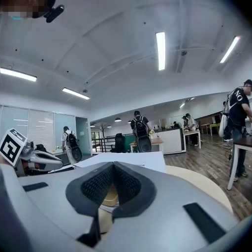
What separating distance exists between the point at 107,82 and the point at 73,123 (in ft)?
9.29

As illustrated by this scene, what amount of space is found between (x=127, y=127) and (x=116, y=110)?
2624mm

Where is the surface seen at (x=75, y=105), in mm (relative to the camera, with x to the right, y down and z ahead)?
(-2915, -1242, 3624)

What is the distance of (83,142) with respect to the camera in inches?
162.82

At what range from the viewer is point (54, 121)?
7.787ft

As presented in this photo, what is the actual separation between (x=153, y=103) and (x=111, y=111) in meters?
2.14

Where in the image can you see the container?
(108,194)

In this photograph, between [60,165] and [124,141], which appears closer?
[60,165]

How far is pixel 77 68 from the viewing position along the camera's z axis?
6.709ft

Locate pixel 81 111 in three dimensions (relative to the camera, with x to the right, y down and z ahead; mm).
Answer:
(-2716, -936, 3991)

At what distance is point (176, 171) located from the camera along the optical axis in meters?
0.57

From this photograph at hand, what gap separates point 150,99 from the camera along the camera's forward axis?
3212 mm

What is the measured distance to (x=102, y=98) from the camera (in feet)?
13.63

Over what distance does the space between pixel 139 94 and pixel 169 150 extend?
281.6cm

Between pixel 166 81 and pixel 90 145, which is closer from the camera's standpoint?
pixel 166 81

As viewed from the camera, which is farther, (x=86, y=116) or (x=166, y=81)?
(x=86, y=116)

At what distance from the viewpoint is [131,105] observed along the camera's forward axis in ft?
11.55

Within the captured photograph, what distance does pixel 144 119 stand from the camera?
204.1 centimetres
